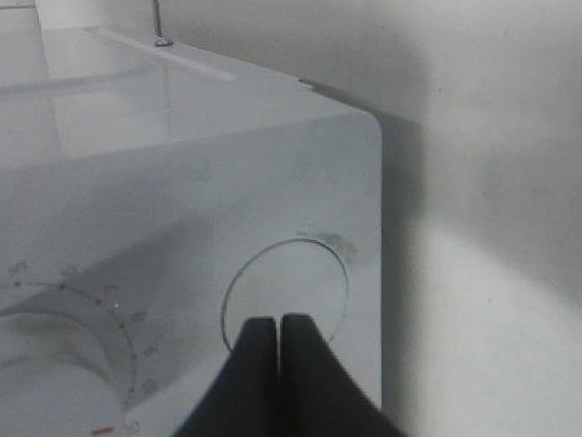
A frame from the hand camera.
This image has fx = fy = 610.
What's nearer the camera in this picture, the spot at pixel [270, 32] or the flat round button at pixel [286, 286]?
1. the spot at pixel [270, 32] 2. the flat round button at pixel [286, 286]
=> 2
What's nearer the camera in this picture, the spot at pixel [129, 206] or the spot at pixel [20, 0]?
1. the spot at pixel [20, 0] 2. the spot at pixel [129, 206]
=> 2
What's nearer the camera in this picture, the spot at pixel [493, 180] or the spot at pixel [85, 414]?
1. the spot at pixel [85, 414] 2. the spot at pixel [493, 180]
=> 1
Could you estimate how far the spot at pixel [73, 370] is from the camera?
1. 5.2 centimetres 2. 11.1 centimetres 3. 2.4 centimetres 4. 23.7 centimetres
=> 2
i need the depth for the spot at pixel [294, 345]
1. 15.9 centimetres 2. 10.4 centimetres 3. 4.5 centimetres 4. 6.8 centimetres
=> 2
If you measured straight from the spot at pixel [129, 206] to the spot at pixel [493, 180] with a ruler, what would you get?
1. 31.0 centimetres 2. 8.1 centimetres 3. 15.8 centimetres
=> 2
